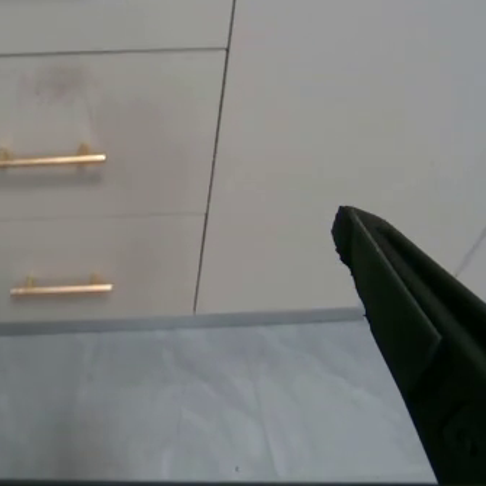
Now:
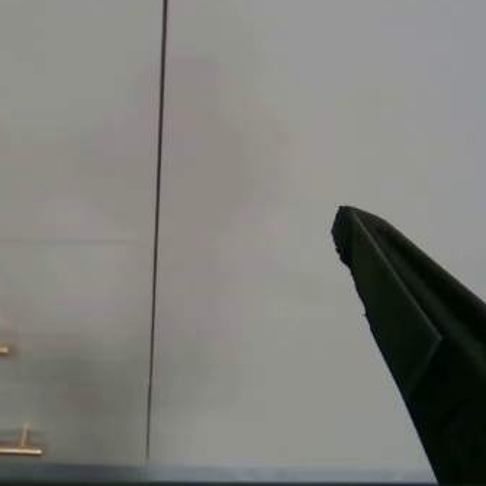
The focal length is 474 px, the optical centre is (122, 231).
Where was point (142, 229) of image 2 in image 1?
[221, 26]
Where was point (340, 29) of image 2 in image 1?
out of view
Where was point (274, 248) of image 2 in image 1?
[311, 44]
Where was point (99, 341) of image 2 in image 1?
[172, 152]
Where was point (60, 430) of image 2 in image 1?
[123, 271]
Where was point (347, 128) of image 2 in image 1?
out of view
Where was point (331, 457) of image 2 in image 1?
[341, 301]
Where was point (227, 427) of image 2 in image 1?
[260, 260]
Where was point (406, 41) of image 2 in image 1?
out of view
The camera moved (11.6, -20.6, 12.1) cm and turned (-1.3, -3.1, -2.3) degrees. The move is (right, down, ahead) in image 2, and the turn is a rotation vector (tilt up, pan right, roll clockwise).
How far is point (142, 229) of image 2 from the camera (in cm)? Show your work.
Match in image 1: (221, 26)
Lens distortion: small
Corrected for the turn = (221, 26) rotated by (1.3, 3.1, 2.3) degrees = (258, 15)
Shift in y = 15 − 229 = -214 px
Pixels from centre = 15 − 231 = -216 px
Depth = (focal length × move down − pixels from centre × move ahead) ÷ shift = (474 × (-20.6) − (-216) × 12.1) ÷ (-214) = (-9764.4 − (-2613.6)) ÷ (-214) = -7150.8 ÷ (-214) = 33.4 cm
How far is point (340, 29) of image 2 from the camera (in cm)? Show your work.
Match in image 1: out of view, so can't triangulate
Depth ≈ 22.4 cm
